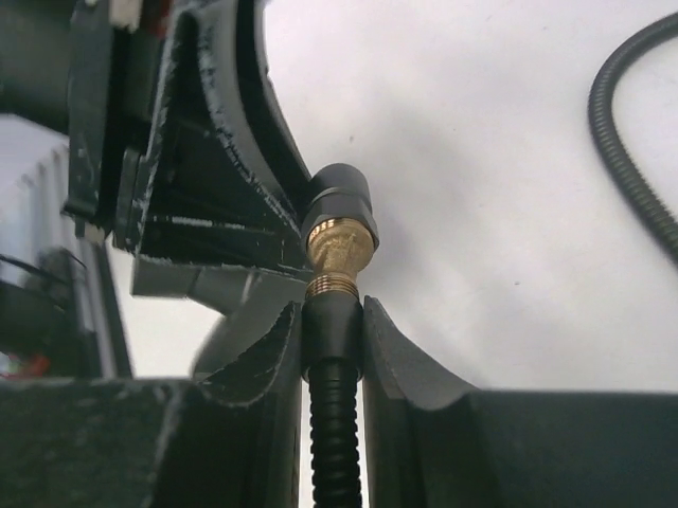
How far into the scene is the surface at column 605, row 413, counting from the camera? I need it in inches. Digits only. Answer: 1.3
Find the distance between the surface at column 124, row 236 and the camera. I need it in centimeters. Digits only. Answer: 15.0
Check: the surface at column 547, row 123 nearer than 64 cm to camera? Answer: Yes.
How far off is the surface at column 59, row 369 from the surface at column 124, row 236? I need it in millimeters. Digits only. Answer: 315
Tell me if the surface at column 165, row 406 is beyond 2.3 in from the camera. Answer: No.
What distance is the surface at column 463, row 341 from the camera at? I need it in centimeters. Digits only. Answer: 24.6
